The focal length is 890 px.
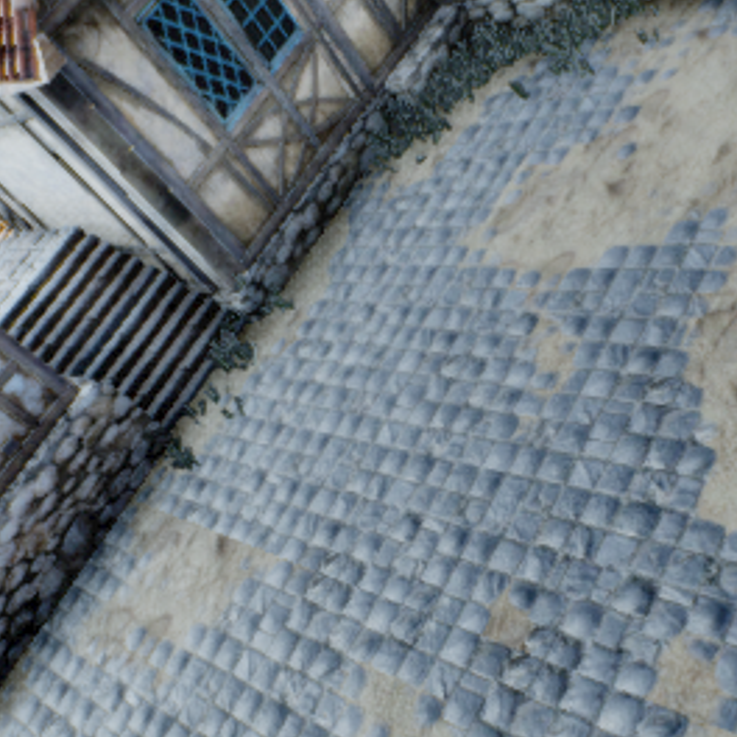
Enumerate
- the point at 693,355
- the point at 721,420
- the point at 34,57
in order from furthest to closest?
the point at 34,57
the point at 693,355
the point at 721,420

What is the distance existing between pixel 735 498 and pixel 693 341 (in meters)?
1.40

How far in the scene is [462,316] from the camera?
800cm

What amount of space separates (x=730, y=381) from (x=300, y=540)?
358cm

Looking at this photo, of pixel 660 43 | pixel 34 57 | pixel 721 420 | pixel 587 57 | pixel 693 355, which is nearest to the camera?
pixel 721 420

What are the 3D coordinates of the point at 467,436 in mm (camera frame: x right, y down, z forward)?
(794, 568, 6972)

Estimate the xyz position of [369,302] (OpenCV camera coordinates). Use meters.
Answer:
(0.04, -0.60, 9.00)

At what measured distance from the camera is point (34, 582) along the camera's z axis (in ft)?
28.3

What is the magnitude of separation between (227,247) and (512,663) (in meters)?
5.90

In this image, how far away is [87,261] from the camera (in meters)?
10.6

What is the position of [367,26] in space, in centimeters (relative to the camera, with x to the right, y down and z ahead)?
(3, -387, 1088)

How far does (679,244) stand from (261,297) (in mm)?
4521

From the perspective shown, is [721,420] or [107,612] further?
[107,612]

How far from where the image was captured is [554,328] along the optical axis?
7208 millimetres

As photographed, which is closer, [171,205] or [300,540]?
[300,540]

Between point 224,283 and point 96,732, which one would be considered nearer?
point 96,732

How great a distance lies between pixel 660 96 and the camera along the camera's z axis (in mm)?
8406

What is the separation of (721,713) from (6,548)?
6.56m

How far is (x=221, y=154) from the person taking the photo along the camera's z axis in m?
9.72

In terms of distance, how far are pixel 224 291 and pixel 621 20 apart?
507cm

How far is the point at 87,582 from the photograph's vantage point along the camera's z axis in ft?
28.6

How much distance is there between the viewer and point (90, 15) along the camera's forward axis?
8.76m

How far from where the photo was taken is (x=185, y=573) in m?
7.92
